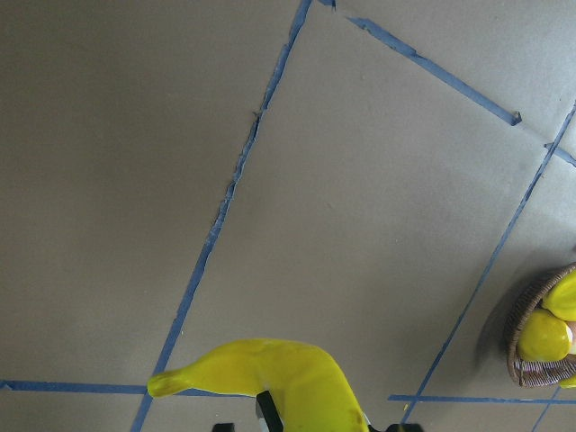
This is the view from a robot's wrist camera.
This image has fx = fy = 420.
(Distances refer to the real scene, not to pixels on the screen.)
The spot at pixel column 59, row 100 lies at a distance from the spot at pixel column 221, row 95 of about 117 mm.
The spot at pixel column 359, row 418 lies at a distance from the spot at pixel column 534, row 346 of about 531 mm.
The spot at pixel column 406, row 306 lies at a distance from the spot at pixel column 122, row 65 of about 417 mm.
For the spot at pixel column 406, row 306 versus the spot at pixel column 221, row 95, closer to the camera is the spot at pixel column 221, row 95.
